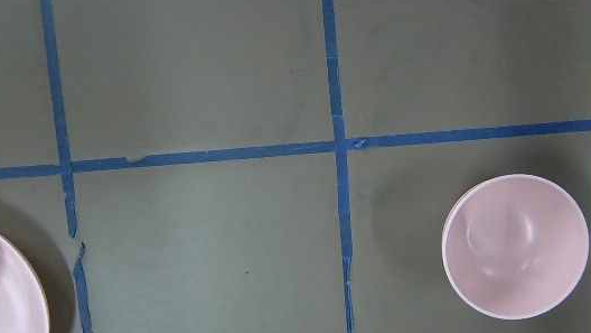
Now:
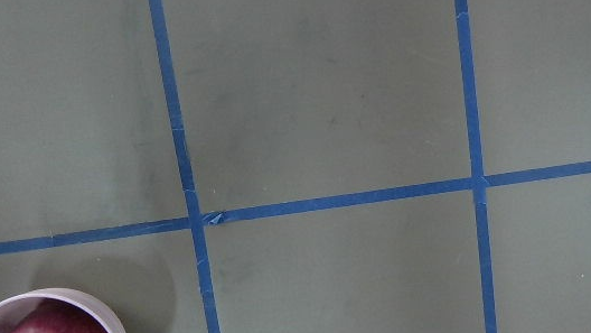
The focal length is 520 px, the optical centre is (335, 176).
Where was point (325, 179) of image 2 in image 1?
[462, 113]
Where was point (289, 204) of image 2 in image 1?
[427, 134]
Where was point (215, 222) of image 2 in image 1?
[358, 147]
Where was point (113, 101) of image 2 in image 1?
[276, 29]
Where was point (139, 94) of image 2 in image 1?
[300, 24]
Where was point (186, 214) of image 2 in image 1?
[332, 138]
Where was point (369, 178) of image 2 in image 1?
[503, 114]
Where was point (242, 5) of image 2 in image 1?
out of view
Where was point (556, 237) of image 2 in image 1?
out of view
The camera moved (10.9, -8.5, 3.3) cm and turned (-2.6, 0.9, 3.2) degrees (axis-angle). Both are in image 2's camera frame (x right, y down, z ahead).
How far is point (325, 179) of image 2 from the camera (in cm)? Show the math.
Same point in image 1: (462, 113)
Lens distortion: small
Without the rotation = (462, 113) rotated by (2.6, -0.9, -3.2) degrees = (450, 82)
Parallax in x = 450 - 325 = 125 px
Pixels from centre = 450 - 335 = 115 px
Depth = (focal length × move right - pixels from centre × move ahead) / parallax = (520 × 10.9 - 115 × 3.3) / 125 = (5668 - 379.5) / 125 = 5288.5 / 125 = 42.3 cm
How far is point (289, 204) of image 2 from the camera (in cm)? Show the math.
Same point in image 1: (427, 134)
Lens distortion: small
Without the rotation = (427, 134) rotated by (2.6, -0.9, -3.2) degrees = (416, 105)
Parallax in x = 416 - 289 = 127 px
Pixels from centre = 416 - 335 = 81 px
Depth = (focal length × move right - pixels from centre × move ahead) / parallax = (520 × 10.9 - 81 × 3.3) / 127 = (5668 - 267.3) / 127 = 5400.7 / 127 = 42.5 cm
